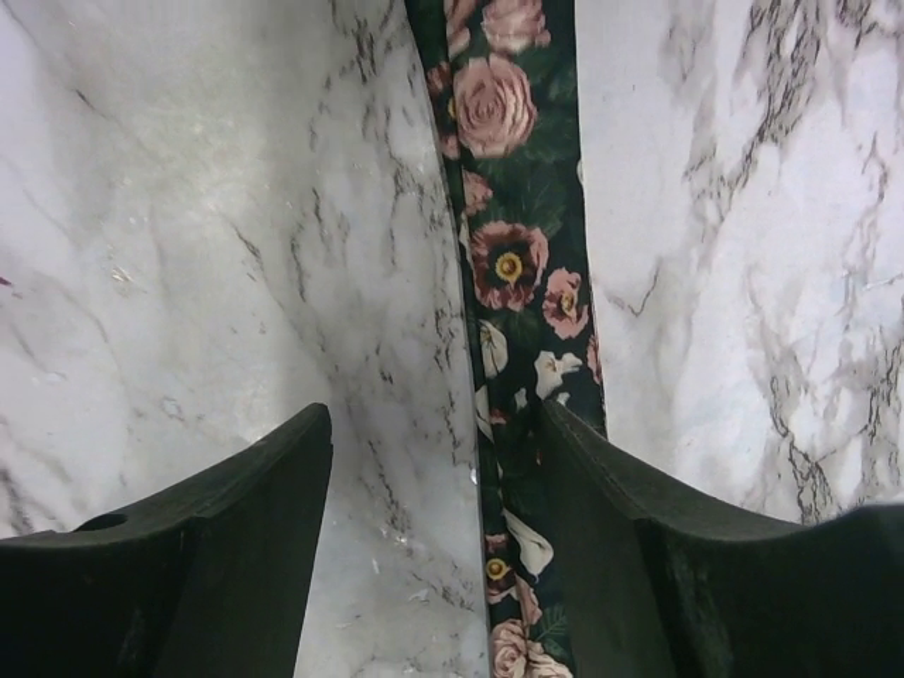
Q: Could you tell me how far to the left or right the fabric @ (500, 69) is from the fingers (cm)? No need to be exact.
A: right by 2 centimetres
Q: How far is the fabric @ (500, 69) in front of your fingers, counting only the direction they point (cm)? No need to be exact.
A: 6 centimetres
